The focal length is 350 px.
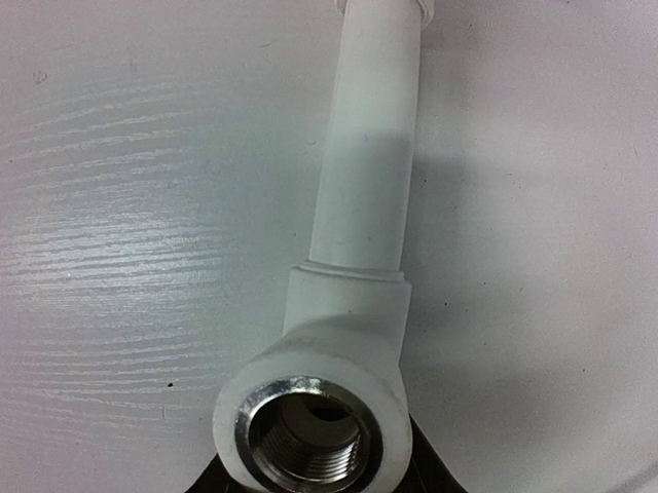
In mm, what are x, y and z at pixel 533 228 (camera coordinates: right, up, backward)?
(89, 8, -131)

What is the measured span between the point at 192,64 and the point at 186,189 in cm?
4.4

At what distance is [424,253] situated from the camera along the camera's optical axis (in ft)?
0.396

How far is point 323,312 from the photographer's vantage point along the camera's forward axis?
0.082 m

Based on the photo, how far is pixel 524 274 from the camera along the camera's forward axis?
0.130m

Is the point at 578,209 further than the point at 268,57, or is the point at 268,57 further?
the point at 578,209

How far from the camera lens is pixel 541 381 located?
13.5cm

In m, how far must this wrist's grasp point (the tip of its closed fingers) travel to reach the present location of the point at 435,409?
0.053

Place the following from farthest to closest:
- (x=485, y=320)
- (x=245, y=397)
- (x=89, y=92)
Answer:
(x=485, y=320) → (x=89, y=92) → (x=245, y=397)

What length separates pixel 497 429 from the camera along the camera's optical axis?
13.0cm

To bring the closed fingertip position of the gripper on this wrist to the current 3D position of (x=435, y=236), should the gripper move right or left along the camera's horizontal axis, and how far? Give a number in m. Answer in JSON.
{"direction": "right", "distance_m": 0.038}

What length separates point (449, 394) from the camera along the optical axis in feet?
0.408

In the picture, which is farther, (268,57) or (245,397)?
(268,57)

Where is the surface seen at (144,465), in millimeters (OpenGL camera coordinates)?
(-65, -80, -102)

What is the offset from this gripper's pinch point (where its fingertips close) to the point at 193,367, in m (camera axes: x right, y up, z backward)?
(-0.044, 0.012, -0.012)

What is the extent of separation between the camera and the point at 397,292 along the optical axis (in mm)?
87

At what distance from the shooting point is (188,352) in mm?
105

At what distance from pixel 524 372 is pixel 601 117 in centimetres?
14.2

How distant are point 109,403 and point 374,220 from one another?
0.107m

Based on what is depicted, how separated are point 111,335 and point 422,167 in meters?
0.121

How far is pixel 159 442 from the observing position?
103 mm

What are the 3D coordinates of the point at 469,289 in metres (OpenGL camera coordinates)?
(0.055, -0.016, -0.125)

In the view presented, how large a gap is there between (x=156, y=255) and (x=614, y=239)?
8.35 inches

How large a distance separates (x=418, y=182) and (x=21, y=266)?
14.5 cm

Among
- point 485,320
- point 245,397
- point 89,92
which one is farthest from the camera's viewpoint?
point 485,320

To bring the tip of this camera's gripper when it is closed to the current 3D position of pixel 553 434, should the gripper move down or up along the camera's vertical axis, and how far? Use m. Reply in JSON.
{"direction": "down", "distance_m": 0.046}

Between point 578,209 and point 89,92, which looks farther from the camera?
point 578,209
